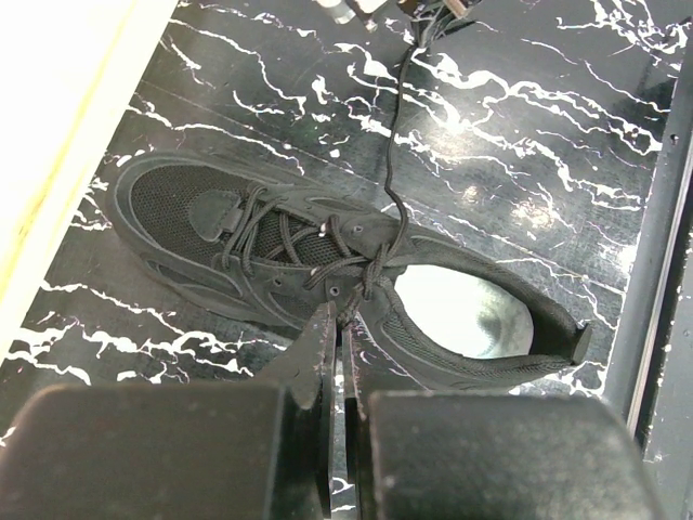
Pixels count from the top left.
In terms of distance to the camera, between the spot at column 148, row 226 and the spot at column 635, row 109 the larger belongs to the spot at column 635, row 109.
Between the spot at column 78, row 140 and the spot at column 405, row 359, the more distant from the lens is the spot at column 78, row 140.
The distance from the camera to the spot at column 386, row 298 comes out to 0.20 m.
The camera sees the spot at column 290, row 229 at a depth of 0.22 m.
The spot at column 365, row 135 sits 0.32 m from the camera.
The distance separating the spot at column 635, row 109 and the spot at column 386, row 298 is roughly 0.33 m.
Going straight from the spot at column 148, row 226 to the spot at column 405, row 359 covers 0.16 m.
